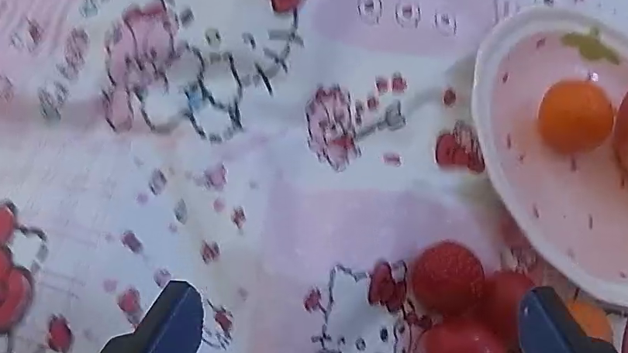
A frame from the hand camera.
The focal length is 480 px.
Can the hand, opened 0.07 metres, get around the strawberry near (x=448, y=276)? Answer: Yes
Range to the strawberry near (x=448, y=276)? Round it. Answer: Approximately 0.19 metres
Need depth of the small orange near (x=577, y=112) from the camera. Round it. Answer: Approximately 0.24 metres
